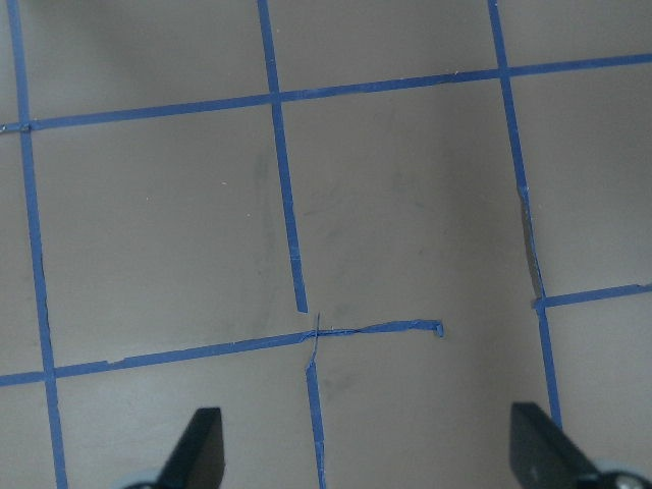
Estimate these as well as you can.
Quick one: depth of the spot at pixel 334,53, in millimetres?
469 millimetres
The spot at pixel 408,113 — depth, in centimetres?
47.2 centimetres
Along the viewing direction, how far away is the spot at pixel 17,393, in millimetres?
439 millimetres
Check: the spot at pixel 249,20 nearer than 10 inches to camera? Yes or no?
no
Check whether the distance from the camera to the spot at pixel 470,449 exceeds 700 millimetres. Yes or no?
no
